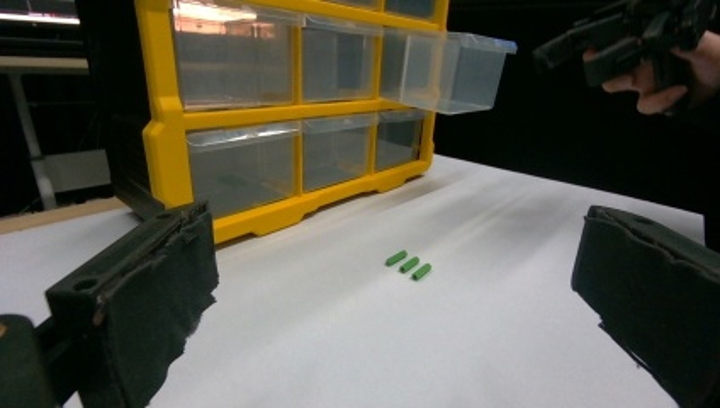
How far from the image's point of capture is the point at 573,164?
1220 mm

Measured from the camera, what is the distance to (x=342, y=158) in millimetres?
442

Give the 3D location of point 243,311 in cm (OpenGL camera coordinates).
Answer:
(-8.1, -7.4, -25.5)

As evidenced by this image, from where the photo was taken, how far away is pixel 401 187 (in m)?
0.518

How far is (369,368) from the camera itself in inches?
8.53

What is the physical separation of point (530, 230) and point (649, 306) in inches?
14.31

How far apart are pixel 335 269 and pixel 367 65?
0.804 ft

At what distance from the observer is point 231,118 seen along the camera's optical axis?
308 mm

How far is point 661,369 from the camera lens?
0.071 meters

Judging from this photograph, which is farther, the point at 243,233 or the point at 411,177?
the point at 411,177

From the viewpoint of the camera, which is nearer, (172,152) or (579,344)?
(579,344)

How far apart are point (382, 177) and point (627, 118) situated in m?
0.991

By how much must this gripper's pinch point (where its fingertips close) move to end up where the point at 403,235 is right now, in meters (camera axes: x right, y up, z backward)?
(0.035, -0.024, -0.269)

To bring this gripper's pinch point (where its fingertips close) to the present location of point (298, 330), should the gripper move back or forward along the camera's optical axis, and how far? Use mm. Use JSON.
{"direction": "forward", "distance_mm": 128}

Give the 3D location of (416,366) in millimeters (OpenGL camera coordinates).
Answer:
(34, -97, -220)

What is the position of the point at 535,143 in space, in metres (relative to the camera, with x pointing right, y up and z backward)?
(0.605, 0.210, -1.267)

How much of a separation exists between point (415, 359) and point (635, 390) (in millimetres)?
129

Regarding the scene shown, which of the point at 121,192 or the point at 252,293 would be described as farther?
the point at 121,192

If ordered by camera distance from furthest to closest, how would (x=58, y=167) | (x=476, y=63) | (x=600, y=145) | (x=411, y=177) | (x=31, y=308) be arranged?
(x=58, y=167) > (x=600, y=145) > (x=411, y=177) > (x=476, y=63) > (x=31, y=308)

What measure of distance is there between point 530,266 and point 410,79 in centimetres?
23.6

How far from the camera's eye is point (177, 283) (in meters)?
0.076

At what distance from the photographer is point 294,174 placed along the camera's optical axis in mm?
388

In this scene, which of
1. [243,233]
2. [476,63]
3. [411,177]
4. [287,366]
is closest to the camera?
[287,366]

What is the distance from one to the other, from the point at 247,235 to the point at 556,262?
29.6 cm

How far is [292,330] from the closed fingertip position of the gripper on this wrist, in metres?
0.158

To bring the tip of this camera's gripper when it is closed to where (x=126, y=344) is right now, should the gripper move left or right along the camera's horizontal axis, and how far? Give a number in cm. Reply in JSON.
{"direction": "left", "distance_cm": 4.8}

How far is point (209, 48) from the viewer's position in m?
0.285
